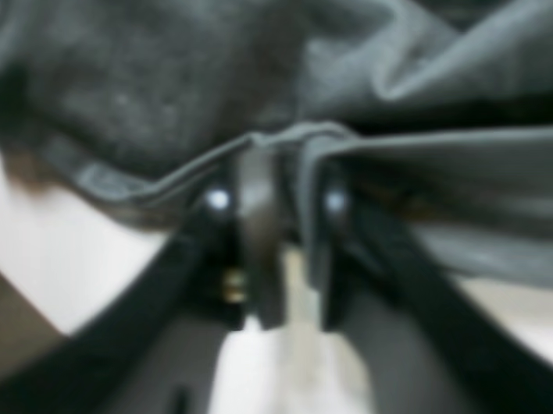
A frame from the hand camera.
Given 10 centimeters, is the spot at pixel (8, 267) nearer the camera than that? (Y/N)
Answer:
N
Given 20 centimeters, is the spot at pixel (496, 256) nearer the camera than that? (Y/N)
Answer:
Y
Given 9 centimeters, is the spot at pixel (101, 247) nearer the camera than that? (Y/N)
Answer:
N
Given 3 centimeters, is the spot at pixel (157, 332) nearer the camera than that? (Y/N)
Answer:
N
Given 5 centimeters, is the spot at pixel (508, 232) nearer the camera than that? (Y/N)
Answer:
N
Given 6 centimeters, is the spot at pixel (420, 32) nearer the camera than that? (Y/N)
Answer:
N
